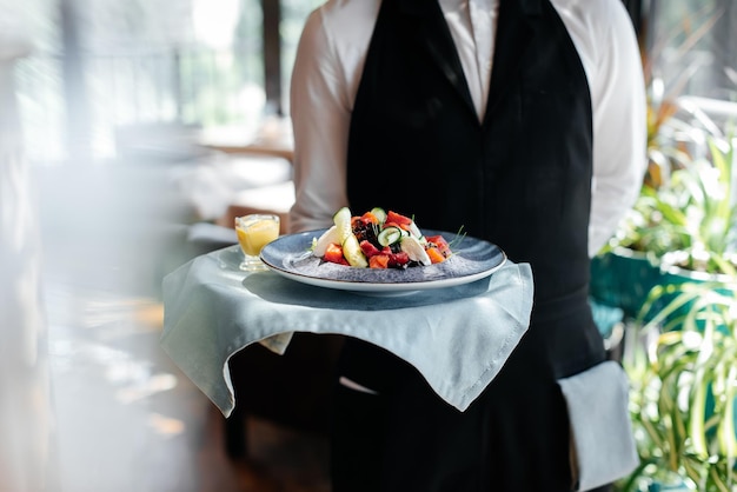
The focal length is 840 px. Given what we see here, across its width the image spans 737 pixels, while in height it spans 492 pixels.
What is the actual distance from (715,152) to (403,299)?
147 cm

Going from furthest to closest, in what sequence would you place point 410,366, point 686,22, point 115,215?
point 115,215 > point 686,22 > point 410,366

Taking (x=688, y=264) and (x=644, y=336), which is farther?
(x=644, y=336)

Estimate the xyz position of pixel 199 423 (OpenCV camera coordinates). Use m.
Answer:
(-0.59, 0.62, 2.92)

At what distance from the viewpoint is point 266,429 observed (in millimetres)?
2947

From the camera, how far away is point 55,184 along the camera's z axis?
3.62 metres

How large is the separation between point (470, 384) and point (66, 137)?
14.5 ft

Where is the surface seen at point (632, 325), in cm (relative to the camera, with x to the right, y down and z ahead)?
(79, 24, 251)

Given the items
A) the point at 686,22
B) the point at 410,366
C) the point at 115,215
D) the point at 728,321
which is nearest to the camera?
the point at 410,366

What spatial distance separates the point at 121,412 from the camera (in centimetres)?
291

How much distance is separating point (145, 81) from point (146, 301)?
3178 millimetres

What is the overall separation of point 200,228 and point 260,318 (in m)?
1.91

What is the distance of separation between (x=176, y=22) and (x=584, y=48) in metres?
5.73

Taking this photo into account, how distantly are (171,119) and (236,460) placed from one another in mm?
4427

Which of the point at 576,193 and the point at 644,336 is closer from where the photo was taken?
the point at 576,193

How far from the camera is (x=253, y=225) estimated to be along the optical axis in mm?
1144

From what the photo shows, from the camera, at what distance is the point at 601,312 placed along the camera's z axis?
2289 mm

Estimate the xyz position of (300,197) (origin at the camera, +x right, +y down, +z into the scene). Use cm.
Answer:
(-11, -8, 141)

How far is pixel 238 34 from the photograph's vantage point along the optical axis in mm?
6555

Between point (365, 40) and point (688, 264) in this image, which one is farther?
point (688, 264)

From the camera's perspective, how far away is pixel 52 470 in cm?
172

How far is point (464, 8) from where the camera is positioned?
1.39 m

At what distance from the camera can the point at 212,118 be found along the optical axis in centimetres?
689
